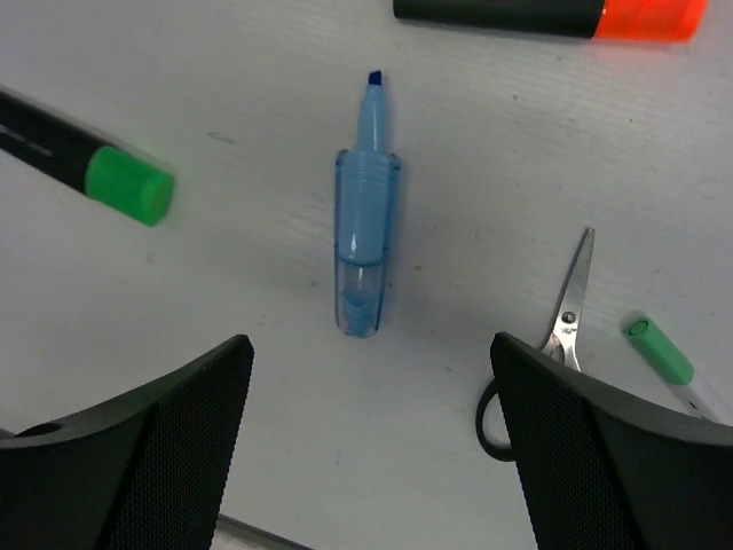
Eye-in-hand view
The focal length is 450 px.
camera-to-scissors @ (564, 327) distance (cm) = 19.9
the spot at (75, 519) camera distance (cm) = 6.4
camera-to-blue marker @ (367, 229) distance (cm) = 18.9
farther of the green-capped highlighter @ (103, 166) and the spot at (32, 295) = spot at (32, 295)
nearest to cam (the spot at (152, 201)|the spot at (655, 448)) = spot at (655, 448)
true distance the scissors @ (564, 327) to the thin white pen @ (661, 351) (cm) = 4.0
